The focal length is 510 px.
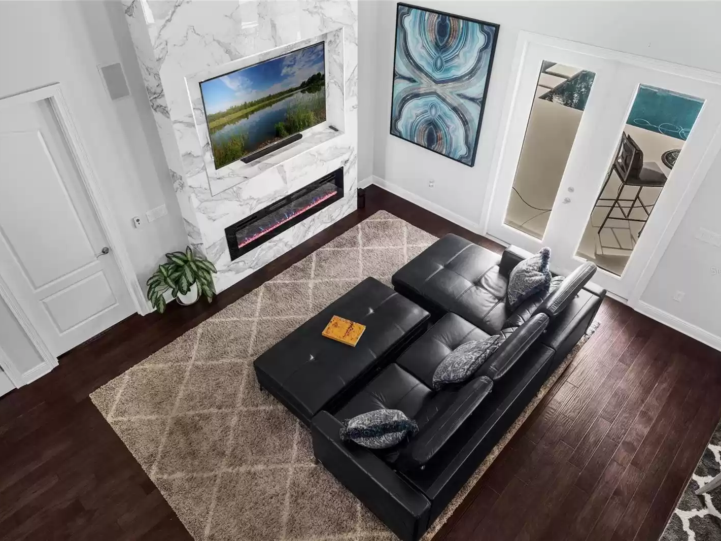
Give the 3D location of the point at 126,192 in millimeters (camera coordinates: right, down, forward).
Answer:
(-2088, -699, 4552)

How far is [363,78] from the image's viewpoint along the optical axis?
246 inches

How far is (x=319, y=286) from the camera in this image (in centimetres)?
558

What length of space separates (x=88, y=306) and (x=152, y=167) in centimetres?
148

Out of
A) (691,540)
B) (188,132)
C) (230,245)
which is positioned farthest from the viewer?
(230,245)

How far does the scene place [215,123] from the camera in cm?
474

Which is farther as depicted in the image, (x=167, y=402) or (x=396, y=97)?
(x=396, y=97)

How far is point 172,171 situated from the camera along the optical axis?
184 inches

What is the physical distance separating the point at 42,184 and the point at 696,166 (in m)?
5.39

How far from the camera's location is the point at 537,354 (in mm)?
3952

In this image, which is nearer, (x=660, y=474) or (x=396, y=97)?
(x=660, y=474)

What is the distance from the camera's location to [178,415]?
14.4 ft

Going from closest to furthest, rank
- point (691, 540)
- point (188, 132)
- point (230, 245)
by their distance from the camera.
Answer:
point (691, 540)
point (188, 132)
point (230, 245)

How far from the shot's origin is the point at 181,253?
514cm

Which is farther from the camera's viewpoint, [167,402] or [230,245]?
[230,245]

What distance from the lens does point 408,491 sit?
127 inches

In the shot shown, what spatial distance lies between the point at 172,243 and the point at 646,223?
4.61 metres

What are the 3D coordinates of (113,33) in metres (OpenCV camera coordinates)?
(-1.90, -1.82, 3.91)

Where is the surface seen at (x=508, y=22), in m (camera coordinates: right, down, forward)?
(1.41, -2.36, 4.92)

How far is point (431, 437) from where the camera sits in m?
3.18

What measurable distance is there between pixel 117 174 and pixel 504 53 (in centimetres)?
381

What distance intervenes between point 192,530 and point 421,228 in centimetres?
416

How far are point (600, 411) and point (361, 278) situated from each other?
2.64 m
